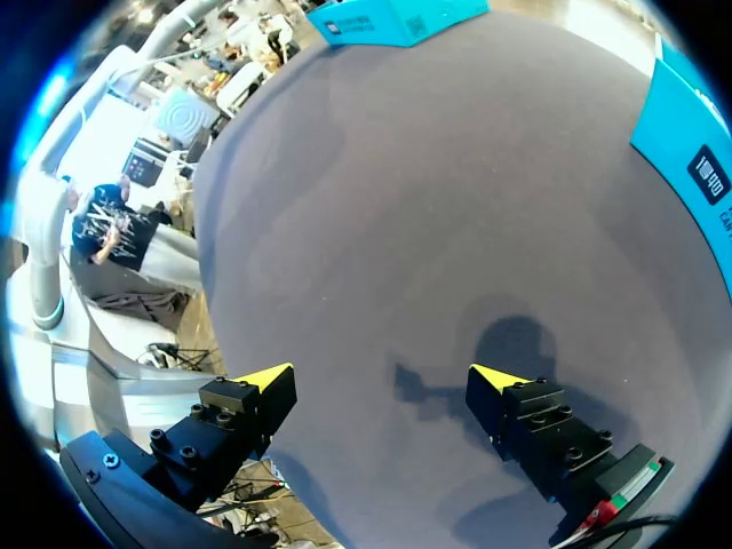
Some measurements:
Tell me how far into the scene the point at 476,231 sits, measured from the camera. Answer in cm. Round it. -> 20
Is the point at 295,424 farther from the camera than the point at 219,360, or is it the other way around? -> point at 219,360
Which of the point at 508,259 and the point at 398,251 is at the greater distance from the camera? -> point at 398,251
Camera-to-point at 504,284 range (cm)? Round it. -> 19
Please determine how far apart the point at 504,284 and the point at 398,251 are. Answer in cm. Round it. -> 10
